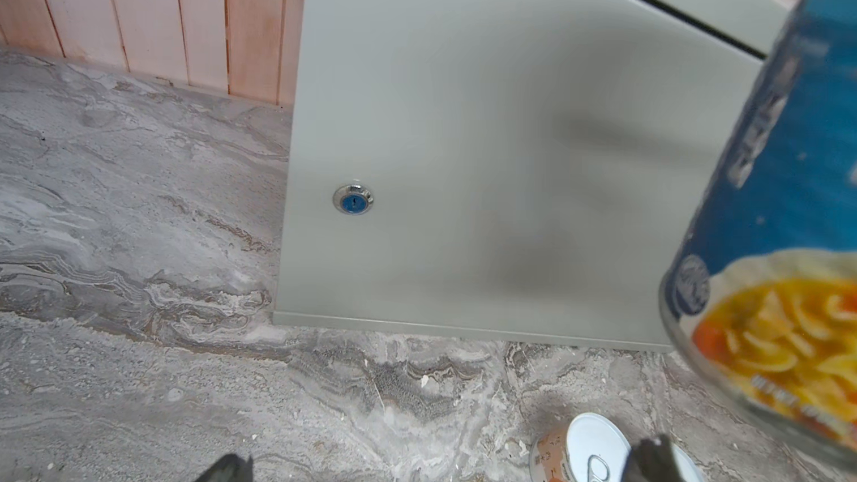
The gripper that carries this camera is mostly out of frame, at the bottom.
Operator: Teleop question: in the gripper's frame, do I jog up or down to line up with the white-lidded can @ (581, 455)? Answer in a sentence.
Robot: To aim directly at the white-lidded can @ (581, 455), the end effector must shift, in its own frame, down.
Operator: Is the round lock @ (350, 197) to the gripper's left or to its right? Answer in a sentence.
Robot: In the photo, the round lock @ (350, 197) is found to the left of the gripper.
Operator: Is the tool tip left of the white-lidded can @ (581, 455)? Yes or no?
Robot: yes
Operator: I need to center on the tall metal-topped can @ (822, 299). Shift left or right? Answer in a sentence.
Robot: The tall metal-topped can @ (822, 299) is positioned to the gripper's right.
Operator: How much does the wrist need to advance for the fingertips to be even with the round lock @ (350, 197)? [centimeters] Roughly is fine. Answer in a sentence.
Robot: The fingertips would draw even with the round lock @ (350, 197) after a forward move of 18 centimeters.
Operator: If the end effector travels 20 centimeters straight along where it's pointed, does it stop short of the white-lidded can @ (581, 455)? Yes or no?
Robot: no
